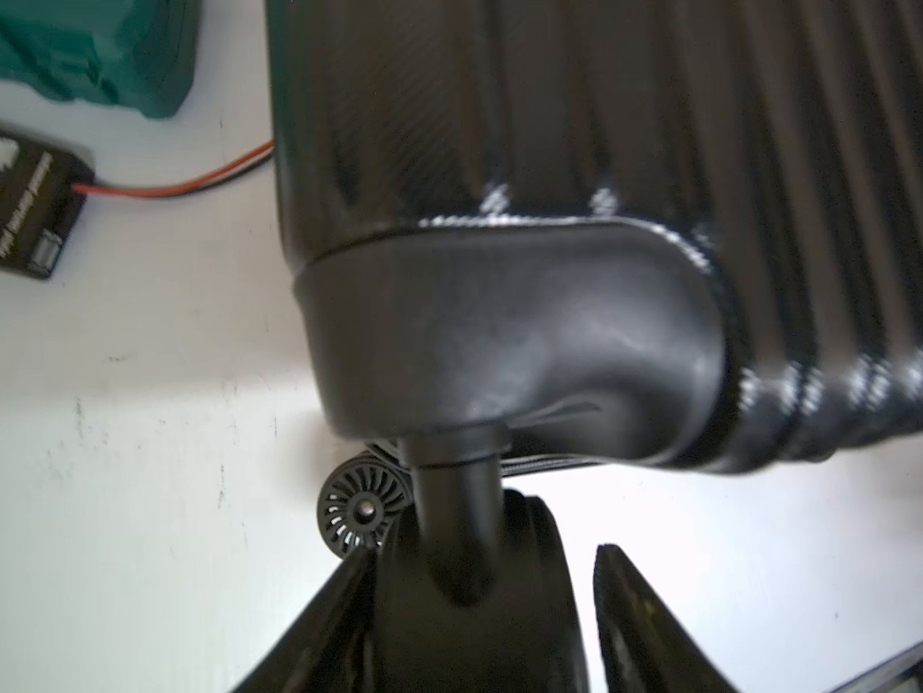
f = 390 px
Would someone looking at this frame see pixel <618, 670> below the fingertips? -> Yes.
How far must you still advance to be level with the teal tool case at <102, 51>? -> 17.3 cm ahead.
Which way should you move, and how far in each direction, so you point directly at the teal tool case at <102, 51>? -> Roughly 19.3 cm to the left and 12.3 cm up.
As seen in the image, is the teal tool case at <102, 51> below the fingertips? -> No.
